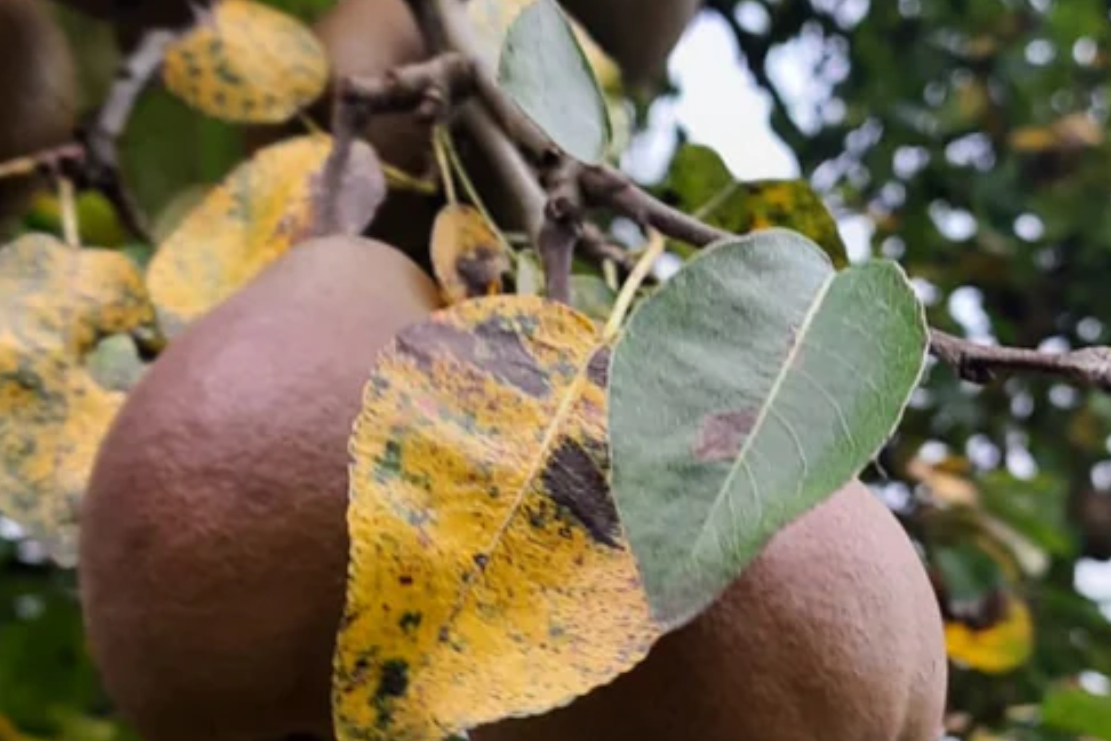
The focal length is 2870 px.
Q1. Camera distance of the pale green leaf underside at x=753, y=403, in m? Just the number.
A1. 0.373

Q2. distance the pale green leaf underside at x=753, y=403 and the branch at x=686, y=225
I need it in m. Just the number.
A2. 0.065

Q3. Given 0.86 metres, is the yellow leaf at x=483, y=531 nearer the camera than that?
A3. yes

